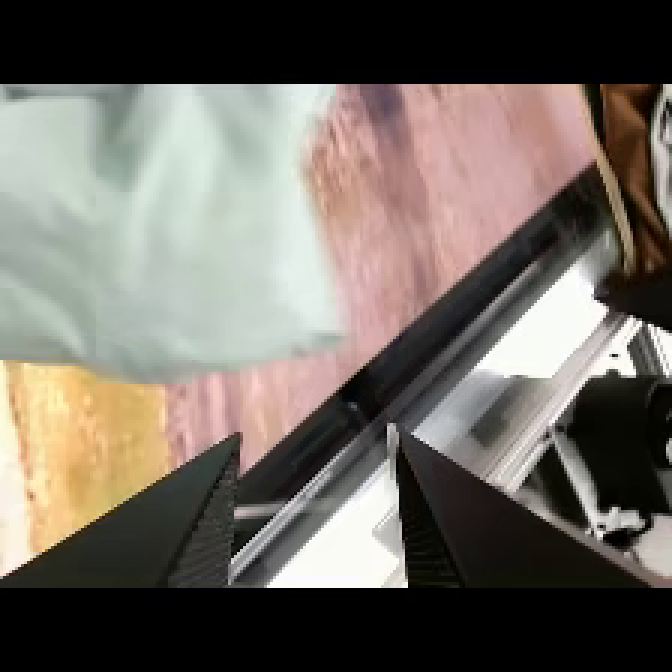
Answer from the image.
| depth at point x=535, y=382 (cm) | 72.2 |
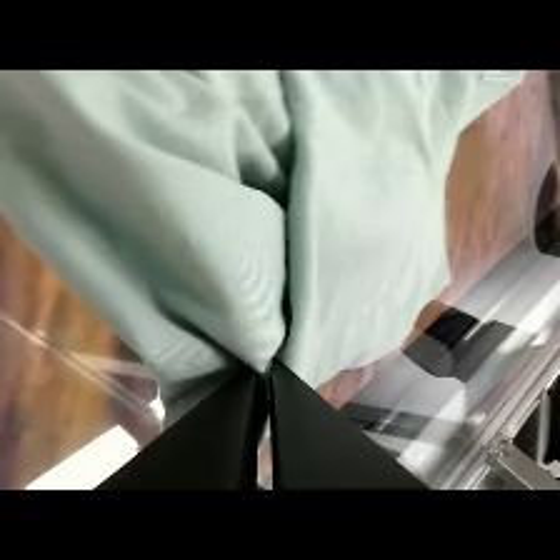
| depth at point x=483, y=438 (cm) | 60.3 |
